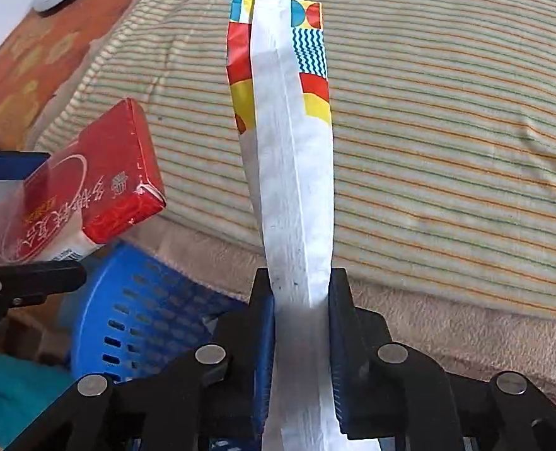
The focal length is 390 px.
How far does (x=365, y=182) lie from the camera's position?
217 mm

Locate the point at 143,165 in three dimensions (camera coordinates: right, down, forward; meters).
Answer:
(-0.061, -0.026, 0.165)

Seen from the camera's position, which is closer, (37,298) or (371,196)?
(37,298)

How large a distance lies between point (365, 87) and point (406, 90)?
1.07 inches

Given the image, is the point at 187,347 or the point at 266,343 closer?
the point at 266,343

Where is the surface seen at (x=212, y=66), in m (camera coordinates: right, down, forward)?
(-0.055, -0.129, 0.296)

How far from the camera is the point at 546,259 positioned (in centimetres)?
16.8

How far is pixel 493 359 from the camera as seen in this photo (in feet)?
0.531

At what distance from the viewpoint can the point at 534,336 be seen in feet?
0.518

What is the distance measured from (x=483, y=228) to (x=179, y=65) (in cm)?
27.2

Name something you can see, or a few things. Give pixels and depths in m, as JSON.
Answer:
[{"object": "striped blanket", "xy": [435, 64], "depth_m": 0.232}, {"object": "long white wrapper", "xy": [293, 203], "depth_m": 0.122}]

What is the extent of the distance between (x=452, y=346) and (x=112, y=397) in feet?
0.525

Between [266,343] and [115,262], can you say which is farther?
[115,262]

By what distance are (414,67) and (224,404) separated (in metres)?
0.240

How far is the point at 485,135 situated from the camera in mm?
201

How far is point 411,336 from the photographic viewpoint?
18.0cm

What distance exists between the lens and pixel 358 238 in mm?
206

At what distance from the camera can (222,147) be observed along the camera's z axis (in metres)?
0.260
